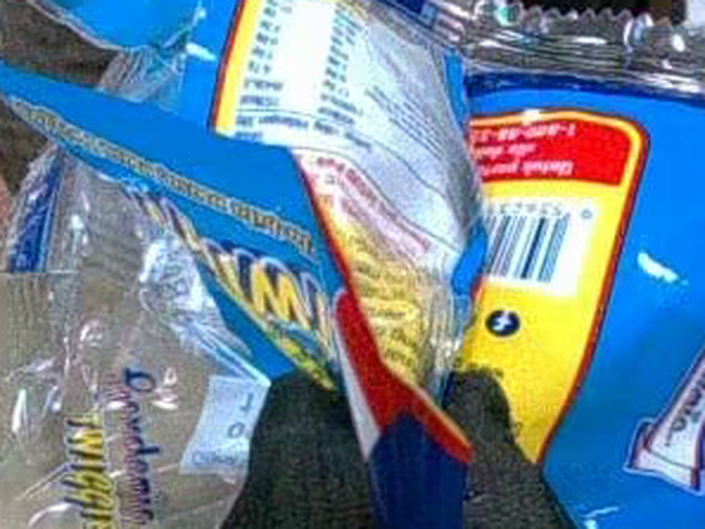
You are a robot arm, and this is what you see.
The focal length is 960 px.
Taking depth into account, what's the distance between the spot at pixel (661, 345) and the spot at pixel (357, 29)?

Roughly 5.4 centimetres

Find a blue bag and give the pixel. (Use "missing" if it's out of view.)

(596, 302)

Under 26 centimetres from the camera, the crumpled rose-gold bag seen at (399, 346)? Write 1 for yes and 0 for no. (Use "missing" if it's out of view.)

missing

